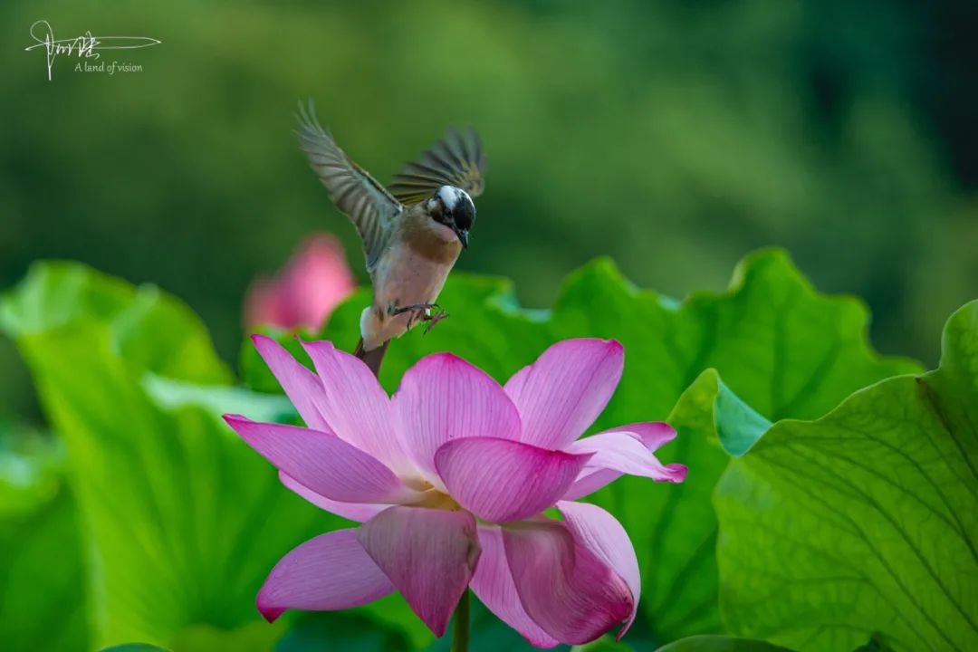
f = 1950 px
**Question:** The bird @ x=401, y=225 and the pink petal @ x=321, y=462: which is further from the camera?
**Answer:** the bird

**Question:** The pink petal @ x=321, y=462: how long? No need to be exact.
**Answer:** approximately 12 centimeters

